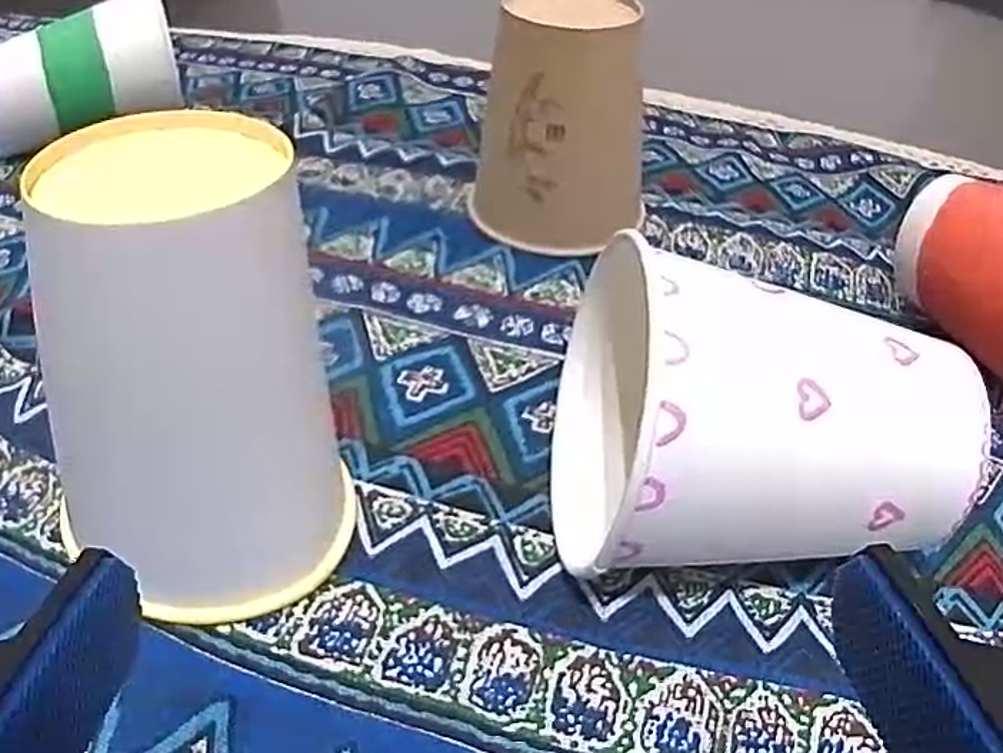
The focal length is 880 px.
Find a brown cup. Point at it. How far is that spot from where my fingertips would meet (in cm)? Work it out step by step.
Where the fingertips would meet: at (480, 554), depth ~ 12.9 cm
Brown cup: at (562, 122), depth ~ 29.6 cm
Forward = object depth - fingertip depth = 29.6 - 12.9 = 16.7 cm
Right of the fingertips ~ 2.9 cm
Down from the fingertips ~ -10.2 cm
Total distance = sqrt(forward**2 + right**2 + down**2) = sqrt(16.7**2 + 2.9**2 + (-10.2)**2) = 19.8 cm
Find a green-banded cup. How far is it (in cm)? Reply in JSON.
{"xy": [76, 67], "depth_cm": 35.3}
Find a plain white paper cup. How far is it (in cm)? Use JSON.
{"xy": [186, 362], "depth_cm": 14.9}
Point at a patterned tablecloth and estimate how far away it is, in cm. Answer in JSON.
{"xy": [479, 732], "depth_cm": 15.9}
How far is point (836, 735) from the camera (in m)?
0.16
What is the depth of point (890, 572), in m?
0.10
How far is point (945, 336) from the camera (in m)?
0.29
